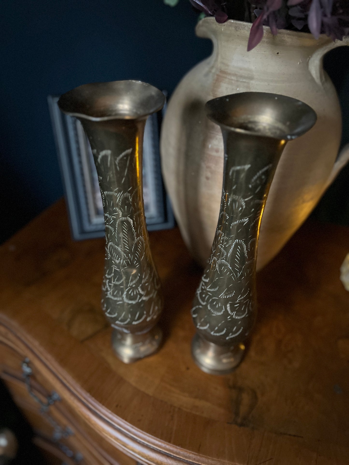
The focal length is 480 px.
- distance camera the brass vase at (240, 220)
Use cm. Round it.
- 31 cm
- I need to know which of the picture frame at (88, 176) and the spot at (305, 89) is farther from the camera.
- the picture frame at (88, 176)
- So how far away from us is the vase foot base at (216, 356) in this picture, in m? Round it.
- 0.39 m
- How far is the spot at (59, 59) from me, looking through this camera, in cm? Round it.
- 51 cm
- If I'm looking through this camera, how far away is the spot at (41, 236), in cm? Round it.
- 53 cm
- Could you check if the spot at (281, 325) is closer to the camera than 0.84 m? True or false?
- true
